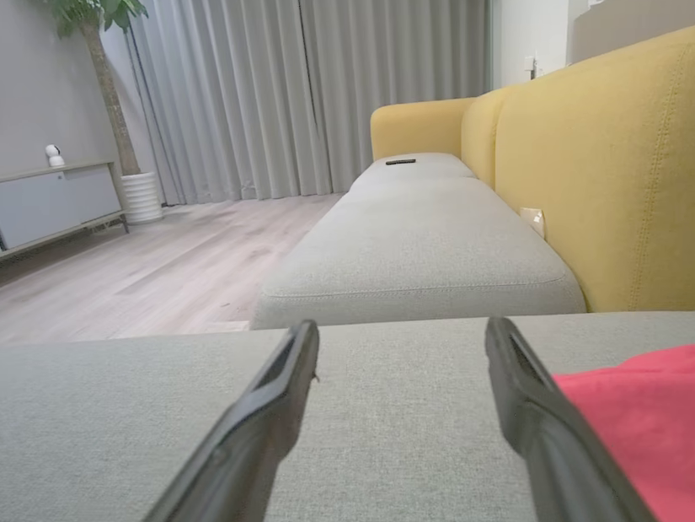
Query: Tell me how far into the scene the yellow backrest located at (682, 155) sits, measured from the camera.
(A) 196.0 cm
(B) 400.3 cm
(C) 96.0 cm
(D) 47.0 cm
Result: D
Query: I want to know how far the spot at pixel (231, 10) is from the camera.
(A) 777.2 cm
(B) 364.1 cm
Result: B
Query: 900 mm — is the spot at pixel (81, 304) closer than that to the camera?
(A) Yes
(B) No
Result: B
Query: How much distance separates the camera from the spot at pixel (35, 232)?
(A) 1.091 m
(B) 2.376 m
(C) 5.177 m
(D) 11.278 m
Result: B
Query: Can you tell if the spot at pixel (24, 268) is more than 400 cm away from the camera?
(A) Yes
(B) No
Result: B
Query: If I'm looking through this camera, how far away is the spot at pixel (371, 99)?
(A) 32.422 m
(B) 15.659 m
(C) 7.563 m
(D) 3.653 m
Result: D
